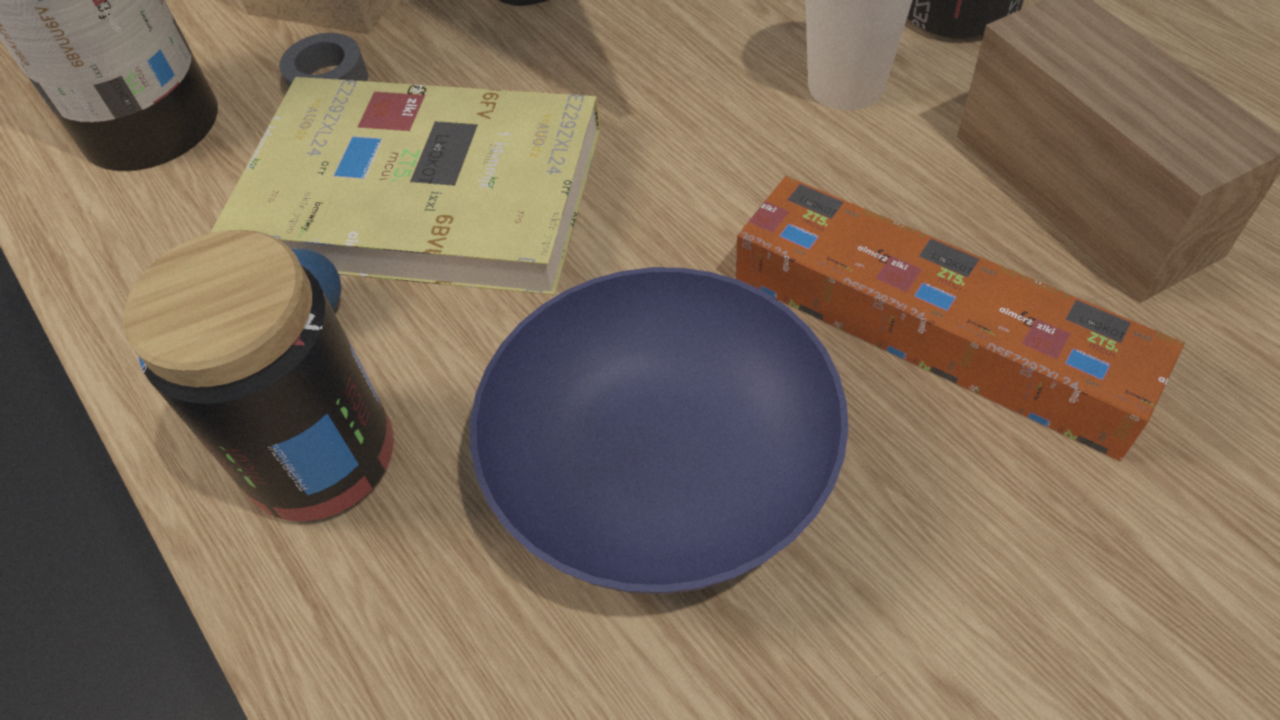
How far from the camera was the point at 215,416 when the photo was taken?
0.380 m

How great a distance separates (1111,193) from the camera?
0.487m

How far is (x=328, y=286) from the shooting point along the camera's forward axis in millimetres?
508

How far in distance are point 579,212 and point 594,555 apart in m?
0.217

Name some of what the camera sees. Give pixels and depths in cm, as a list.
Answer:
- jar (261, 372): 37.3 cm
- bowl (659, 430): 47.3 cm

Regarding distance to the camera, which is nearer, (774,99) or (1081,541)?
(1081,541)

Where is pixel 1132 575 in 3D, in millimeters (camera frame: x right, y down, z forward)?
(210, 92, 422)

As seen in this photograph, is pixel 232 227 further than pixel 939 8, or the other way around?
pixel 939 8

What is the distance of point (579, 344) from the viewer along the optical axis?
0.486m

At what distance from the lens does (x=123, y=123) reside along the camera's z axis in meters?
0.578

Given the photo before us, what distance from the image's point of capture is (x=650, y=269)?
48.1 centimetres

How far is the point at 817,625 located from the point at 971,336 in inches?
5.87

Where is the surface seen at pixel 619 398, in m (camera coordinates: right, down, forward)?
(-0.010, 0.019, 0.485)

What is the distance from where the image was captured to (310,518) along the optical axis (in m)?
0.454

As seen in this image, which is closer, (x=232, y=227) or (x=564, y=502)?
(x=564, y=502)

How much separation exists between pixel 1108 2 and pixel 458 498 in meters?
0.518

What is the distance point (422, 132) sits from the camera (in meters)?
0.571

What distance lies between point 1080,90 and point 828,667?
302 mm
